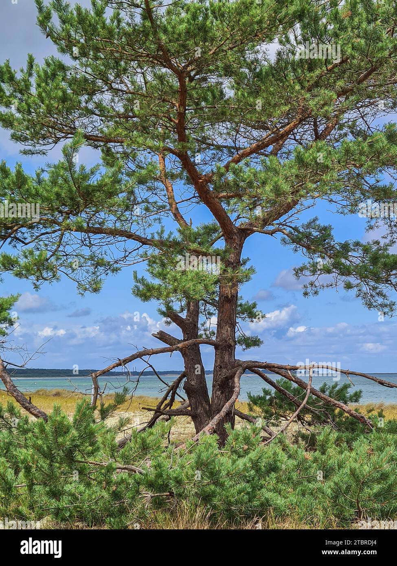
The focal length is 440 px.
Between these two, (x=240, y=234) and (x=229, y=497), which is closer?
(x=229, y=497)

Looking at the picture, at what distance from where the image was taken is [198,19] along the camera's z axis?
4.60 meters

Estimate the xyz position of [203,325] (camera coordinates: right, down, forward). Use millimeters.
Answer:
(107, 865, 8844)

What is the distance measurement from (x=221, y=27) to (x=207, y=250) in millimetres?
2449

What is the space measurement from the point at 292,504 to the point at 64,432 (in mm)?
2009

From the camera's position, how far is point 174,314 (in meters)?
6.73

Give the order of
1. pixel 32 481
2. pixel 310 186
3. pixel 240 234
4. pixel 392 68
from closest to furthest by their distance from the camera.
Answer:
pixel 32 481 → pixel 310 186 → pixel 392 68 → pixel 240 234

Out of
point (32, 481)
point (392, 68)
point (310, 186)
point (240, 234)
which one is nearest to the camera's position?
point (32, 481)

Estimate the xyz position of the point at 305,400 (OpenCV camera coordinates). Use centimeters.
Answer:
(130, 143, 532)

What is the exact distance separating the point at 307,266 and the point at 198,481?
473 centimetres

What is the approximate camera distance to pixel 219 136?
718cm

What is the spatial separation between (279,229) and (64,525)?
4.48 meters

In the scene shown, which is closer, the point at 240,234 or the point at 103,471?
the point at 103,471

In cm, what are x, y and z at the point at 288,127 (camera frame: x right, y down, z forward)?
(125, -215, 607)

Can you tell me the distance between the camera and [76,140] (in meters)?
4.15

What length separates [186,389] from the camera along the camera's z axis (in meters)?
6.65

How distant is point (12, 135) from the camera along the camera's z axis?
20.4ft

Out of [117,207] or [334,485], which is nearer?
[334,485]

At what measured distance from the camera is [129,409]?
57.4 ft

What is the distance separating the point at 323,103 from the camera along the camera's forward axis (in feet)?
17.4

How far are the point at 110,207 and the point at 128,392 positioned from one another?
2.12 meters

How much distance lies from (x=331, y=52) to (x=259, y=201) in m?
2.03

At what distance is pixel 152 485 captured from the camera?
3.22 m
